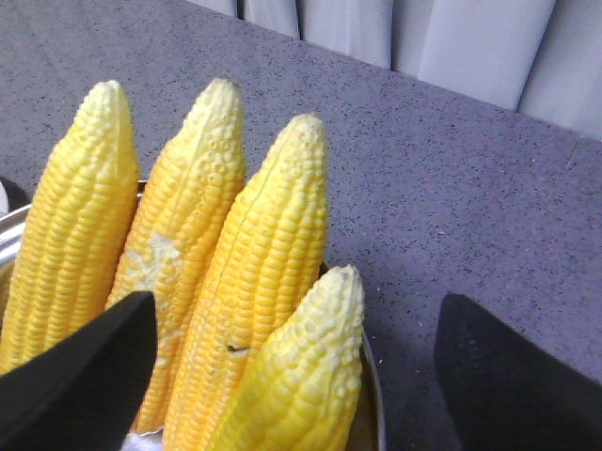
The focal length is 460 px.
[request] If you cut out the yellow corn cob @ column 80, row 215 and the bright yellow husked cob @ column 198, row 174 and pasted them in a row reversing their left-to-right order, which would be leftmost, the bright yellow husked cob @ column 198, row 174 or the yellow corn cob @ column 80, row 215?
(a) the yellow corn cob
(b) the bright yellow husked cob
[reply] (b)
[request] When the gripper slides sideways to push the yellow corn cob @ column 80, row 215, which side of the gripper trails, left or right, from the camera's view?
(a) left
(b) right
[reply] (b)
